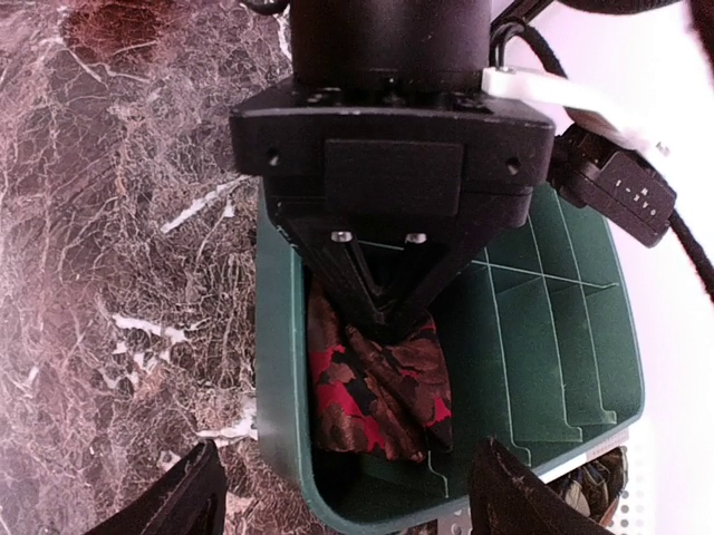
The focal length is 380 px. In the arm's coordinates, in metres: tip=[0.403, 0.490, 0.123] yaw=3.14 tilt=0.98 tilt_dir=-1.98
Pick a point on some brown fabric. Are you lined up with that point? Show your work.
Brown fabric: at (383, 396)
Spot straight below the gripper: (297, 453)
Gap right in the picture ≈ 0.028 m
Gap up in the picture ≈ 0.020 m
Picture right, in the arm's axes = (cos(yaw), sin(yaw)) = (cos(3.14), sin(3.14)) = (-1.000, 0.002)
Picture up, in the arm's axes = (-sin(yaw), cos(yaw)) = (-0.002, -1.000)
Move = gap right × picture right + gap up × picture up = 0.028 × (-1.000, 0.002) + 0.020 × (-0.002, -1.000) = (-0.028, -0.020) m
Target = tip + move = (0.403, 0.490) + (-0.028, -0.020) = (0.375, 0.470) m
Distance to move = √((-0.028)² + (-0.020)²) = 0.034 m
Lined up (within 0.02 m)? 0.034 ≥ 0.02, so no
